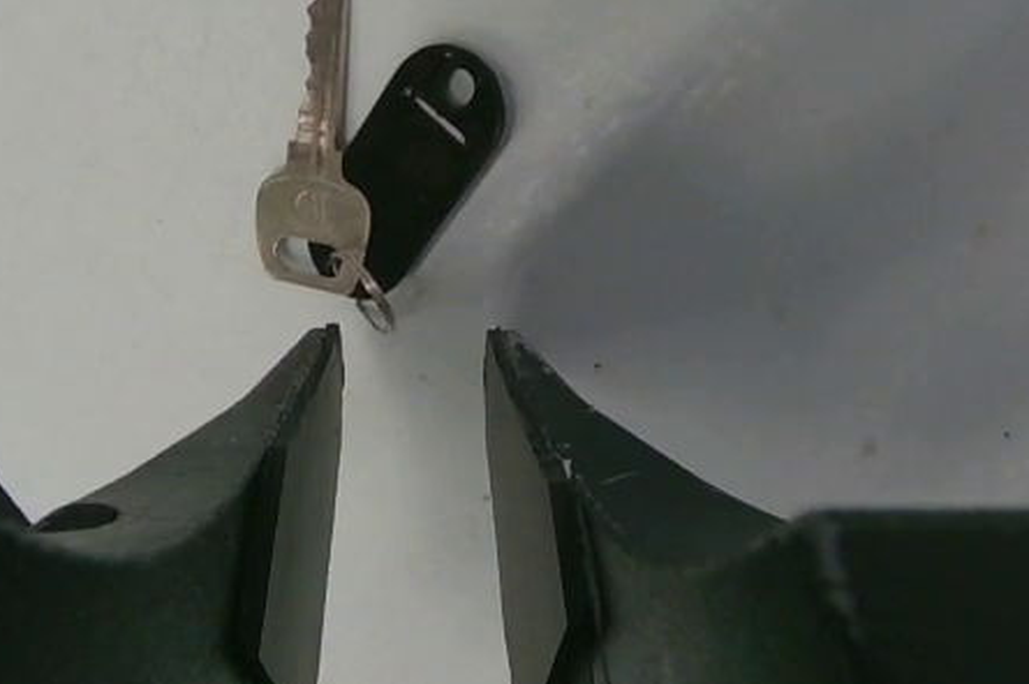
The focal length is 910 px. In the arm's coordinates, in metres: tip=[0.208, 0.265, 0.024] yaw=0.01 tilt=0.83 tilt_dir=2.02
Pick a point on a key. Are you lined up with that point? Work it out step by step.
Key: pixel (311, 183)
Where the gripper would land if it went straight down: (443, 328)
Error right in the picture ≈ -0.023 m
Error up in the picture ≈ 0.025 m
Picture right, in the arm's axes = (cos(yaw), sin(yaw)) = (cos(0.01), sin(0.01)) = (1.000, 0.010)
Picture up, in the arm's axes = (-sin(yaw), cos(yaw)) = (-0.010, 1.000)
Move = error right · picture right + error up · picture up = -0.023 · (1.000, 0.010) + 0.025 · (-0.010, 1.000) = (-0.023, 0.025) m
Goal = tip + move = (0.208, 0.265) + (-0.023, 0.025) = (0.185, 0.290) m
Distance to move = √((-0.023)² + 0.025²) = 0.034 m
Lined up (within 0.02 m)? 0.034 ≥ 0.02, so no
